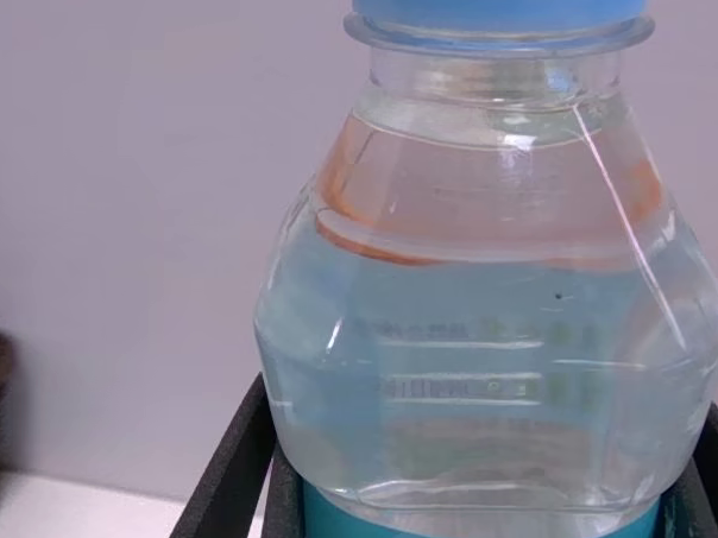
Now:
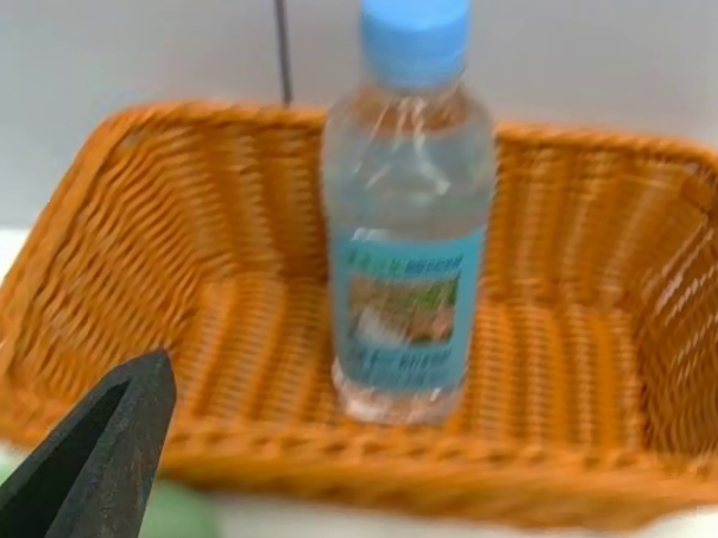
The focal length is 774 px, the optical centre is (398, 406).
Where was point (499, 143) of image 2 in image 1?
out of view
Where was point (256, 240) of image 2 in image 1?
out of view
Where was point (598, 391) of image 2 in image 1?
out of view
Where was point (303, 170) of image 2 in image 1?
hidden
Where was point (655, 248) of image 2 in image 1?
out of view
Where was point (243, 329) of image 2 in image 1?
out of view
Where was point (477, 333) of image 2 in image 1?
out of view
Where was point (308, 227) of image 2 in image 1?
out of view
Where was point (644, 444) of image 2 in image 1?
out of view
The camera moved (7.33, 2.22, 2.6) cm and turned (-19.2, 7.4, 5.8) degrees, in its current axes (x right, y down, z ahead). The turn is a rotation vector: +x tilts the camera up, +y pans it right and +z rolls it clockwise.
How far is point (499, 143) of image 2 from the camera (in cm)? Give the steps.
In image 1: out of view, so can't triangulate
Depth by eye ≈ 36.1 cm
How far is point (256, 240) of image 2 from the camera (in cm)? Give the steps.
In image 1: out of view, so can't triangulate
Depth by eye ≈ 39.8 cm
